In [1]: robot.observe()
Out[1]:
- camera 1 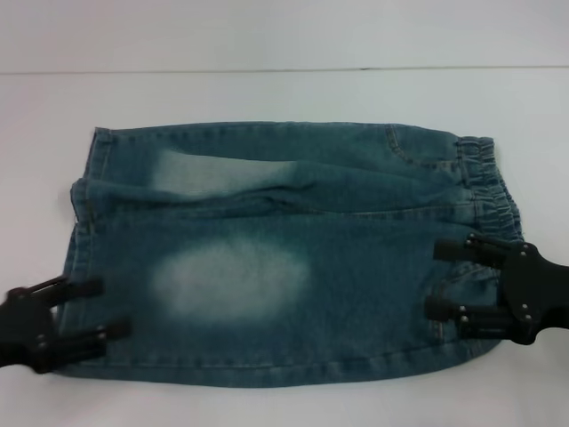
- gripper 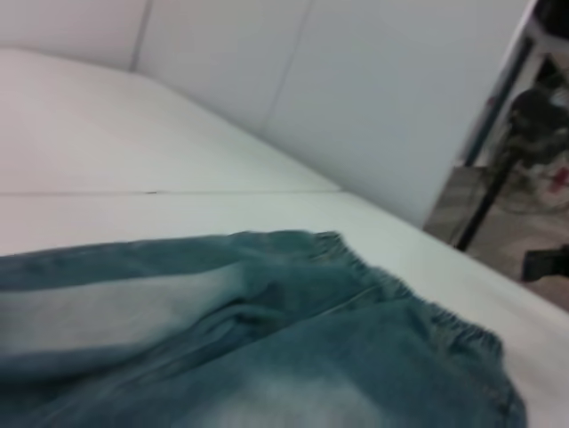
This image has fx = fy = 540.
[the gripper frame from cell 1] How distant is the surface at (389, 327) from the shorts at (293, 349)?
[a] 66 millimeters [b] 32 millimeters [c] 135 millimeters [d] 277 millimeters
[c]
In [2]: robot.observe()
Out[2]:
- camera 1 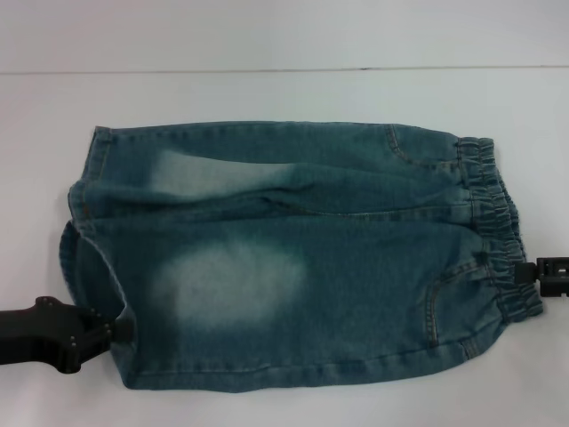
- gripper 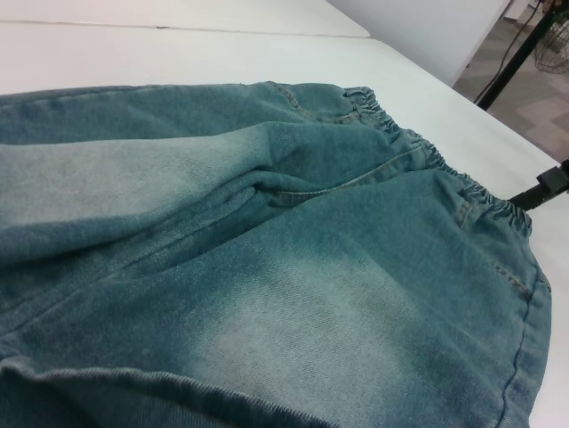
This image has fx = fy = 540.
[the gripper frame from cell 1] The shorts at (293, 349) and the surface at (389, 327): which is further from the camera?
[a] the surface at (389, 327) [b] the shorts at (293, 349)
[a]
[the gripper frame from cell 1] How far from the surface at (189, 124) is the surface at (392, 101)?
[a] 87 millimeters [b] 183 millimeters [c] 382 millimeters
[c]
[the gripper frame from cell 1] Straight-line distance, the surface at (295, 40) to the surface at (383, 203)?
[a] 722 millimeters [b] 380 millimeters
[b]
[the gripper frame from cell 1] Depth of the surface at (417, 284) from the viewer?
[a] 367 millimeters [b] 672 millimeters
[b]
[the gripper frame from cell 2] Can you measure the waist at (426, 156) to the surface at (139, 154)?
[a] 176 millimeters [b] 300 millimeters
[b]
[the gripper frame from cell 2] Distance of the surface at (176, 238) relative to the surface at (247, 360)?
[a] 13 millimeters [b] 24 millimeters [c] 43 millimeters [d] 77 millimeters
[d]
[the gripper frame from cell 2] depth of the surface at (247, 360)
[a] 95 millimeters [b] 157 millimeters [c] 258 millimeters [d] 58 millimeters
[c]
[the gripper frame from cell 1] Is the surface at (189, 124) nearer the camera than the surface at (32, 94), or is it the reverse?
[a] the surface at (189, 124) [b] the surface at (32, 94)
[b]
